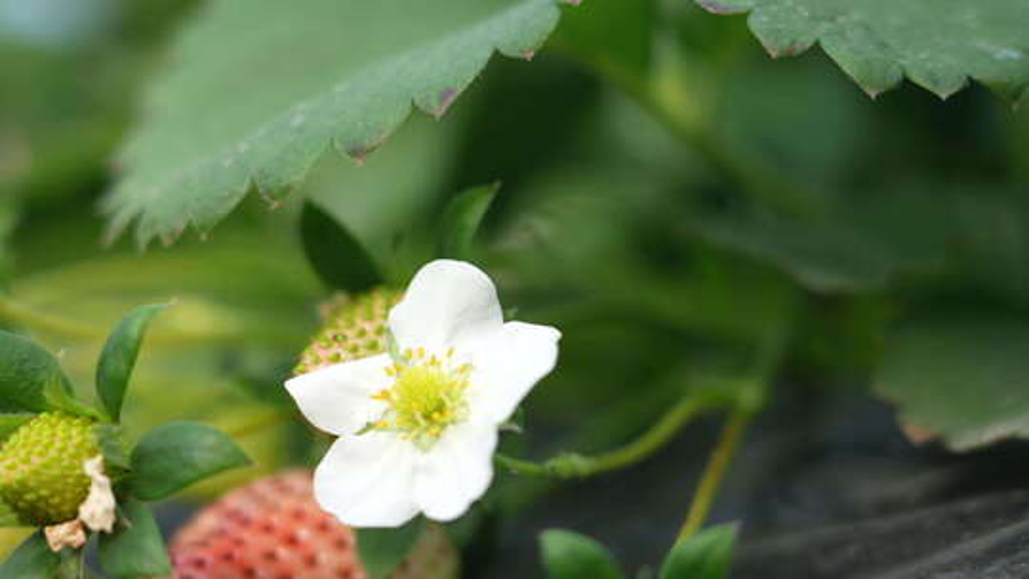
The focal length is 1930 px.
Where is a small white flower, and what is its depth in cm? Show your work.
Pixel: (423, 402)
Edge pixels: (338, 517), (498, 301)
Size in the image = √((498 - 338)² + (517 - 301)²) = 269 px
Actual size ≈ 2.6 cm
Depth = focal length · actual size / size in the image = 1930 · 2.6 / 269 = 18.7 cm
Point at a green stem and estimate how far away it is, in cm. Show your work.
Pixel: (614, 456)
Edge pixels: (515, 473), (709, 404)
Size in the image = √((709 - 515)² + (473 - 404)²) = 206 px
Actual size ≈ 2.2 cm
Depth = focal length · actual size / size in the image = 1930 · 2.2 / 206 = 20.6 cm
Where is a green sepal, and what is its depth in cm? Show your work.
Pixel: (180, 458)
Edge pixels: (132, 473), (233, 442)
Size in the image = √((233 - 132)² + (473 - 442)²) = 106 px
Actual size ≈ 1.0 cm
Depth = focal length · actual size / size in the image = 1930 · 1.0 / 106 = 18.2 cm
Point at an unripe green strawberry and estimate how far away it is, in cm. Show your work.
Pixel: (351, 330)
Edge pixels: (294, 374), (399, 290)
Size in the image = √((399 - 294)² + (374 - 290)²) = 134 px
Actual size ≈ 1.4 cm
Depth = focal length · actual size / size in the image = 1930 · 1.4 / 134 = 20.2 cm
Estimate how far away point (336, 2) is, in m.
0.259
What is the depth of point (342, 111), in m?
0.203
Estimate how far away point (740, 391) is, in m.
0.229
